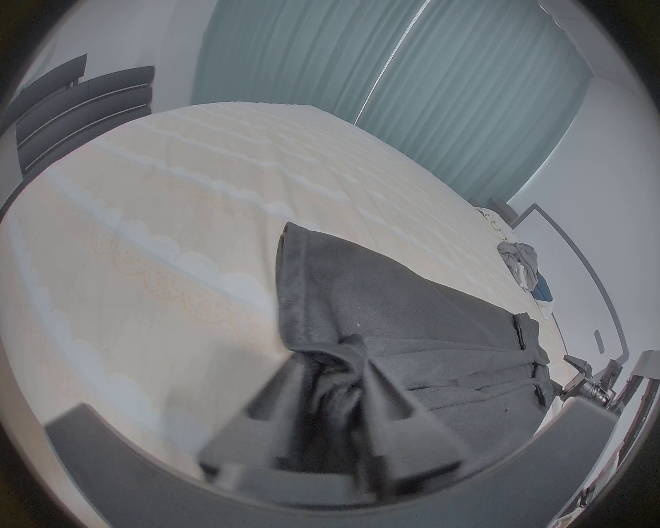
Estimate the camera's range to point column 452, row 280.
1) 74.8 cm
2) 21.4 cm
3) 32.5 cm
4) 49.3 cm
2
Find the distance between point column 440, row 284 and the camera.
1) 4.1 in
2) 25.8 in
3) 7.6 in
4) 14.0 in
3
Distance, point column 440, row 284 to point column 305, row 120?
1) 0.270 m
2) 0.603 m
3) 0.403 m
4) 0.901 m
2
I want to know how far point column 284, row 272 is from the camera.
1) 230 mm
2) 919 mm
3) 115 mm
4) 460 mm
3
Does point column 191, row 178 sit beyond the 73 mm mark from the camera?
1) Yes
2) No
1
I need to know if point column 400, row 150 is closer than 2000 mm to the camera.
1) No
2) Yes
2
